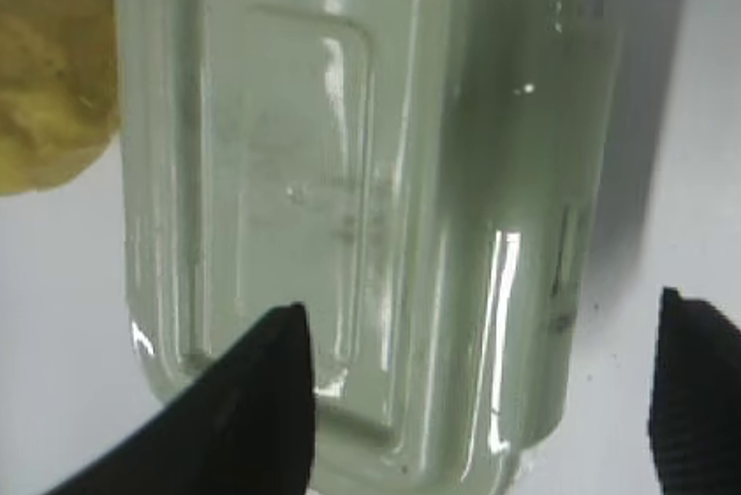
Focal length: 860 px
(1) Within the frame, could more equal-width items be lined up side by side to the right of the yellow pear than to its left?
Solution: yes
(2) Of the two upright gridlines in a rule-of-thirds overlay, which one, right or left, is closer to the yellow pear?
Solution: left
